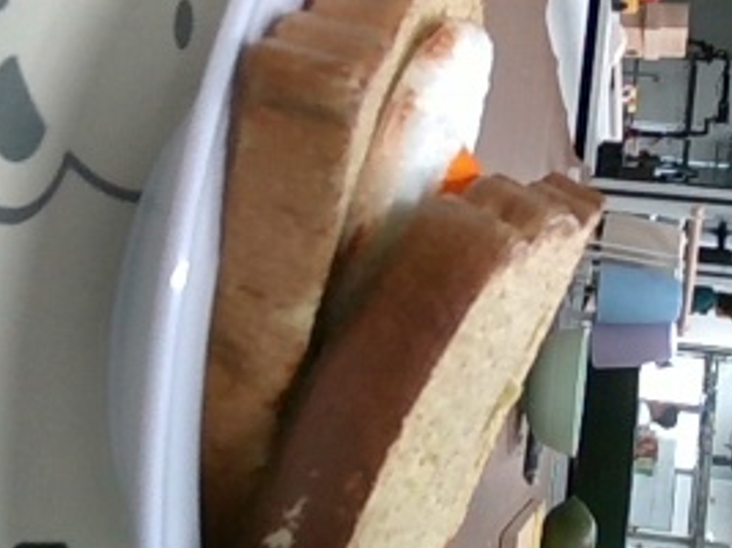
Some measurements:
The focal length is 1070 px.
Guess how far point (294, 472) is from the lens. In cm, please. Somewhere near 18.5 cm.
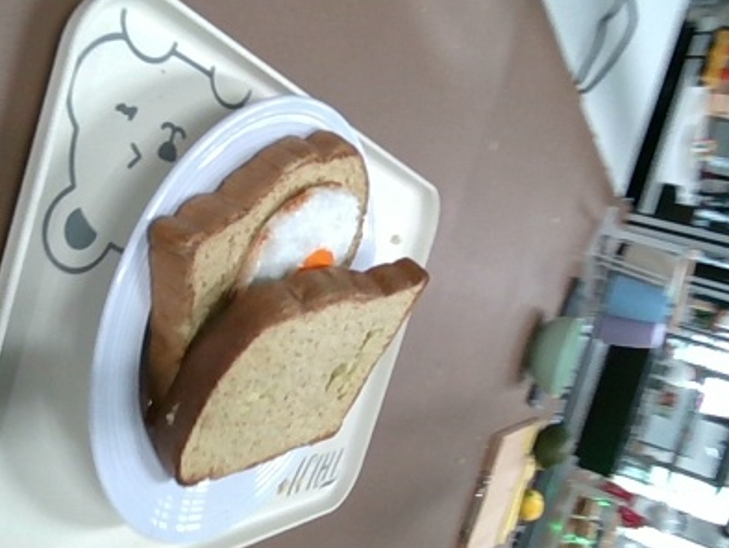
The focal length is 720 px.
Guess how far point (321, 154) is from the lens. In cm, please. Somewhere near 33.0 cm.
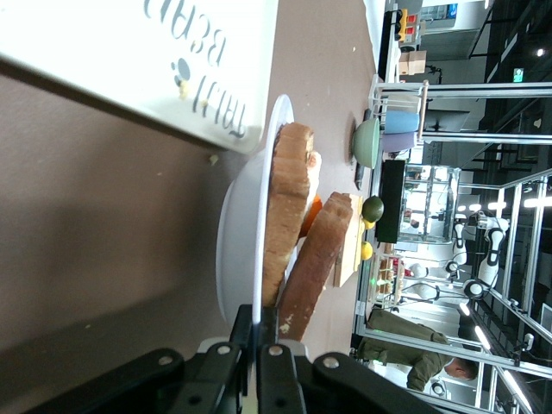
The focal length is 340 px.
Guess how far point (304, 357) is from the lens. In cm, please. Somewhere near 12.4 cm.
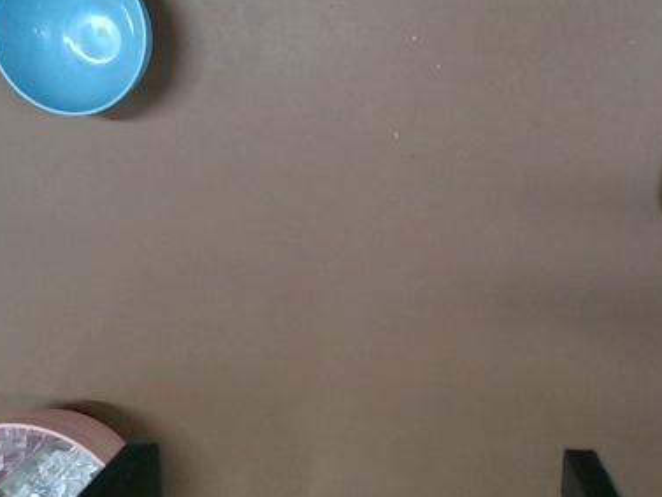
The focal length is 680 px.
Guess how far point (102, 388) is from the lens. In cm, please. Somewhere near 70.7 cm.
